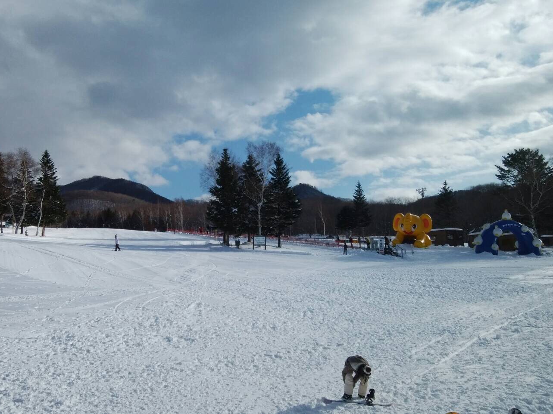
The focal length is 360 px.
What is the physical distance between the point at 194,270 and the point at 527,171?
40.3 metres

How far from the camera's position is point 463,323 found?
9.89 m

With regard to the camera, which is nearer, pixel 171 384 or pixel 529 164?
pixel 171 384

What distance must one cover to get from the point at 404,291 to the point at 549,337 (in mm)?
6725

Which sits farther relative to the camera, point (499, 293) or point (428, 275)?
point (428, 275)

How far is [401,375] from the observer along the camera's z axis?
256 inches

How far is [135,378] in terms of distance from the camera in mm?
6132

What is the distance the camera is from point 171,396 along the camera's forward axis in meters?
5.53

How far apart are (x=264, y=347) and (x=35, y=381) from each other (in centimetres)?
439

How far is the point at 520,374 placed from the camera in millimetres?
6459

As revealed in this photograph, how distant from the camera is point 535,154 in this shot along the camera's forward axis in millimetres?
45591

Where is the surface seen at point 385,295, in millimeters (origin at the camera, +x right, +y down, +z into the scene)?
(4063, 3356, 14119)

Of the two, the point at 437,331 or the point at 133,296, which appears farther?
the point at 133,296

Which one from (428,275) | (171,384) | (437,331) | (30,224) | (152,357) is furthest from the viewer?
(30,224)

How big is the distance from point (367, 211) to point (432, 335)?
60.1 metres

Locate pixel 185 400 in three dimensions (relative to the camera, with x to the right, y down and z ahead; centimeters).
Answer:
(-139, 294, 543)

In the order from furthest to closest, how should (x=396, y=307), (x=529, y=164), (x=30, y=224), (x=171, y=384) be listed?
(x=30, y=224), (x=529, y=164), (x=396, y=307), (x=171, y=384)

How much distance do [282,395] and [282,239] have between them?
159ft

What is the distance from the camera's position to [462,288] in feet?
50.2

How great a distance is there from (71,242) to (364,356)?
3813 cm

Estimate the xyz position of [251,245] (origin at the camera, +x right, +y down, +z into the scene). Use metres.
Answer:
(-2.78, 4.15, 39.41)

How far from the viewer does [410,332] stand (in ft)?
30.6

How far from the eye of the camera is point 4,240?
2611 centimetres
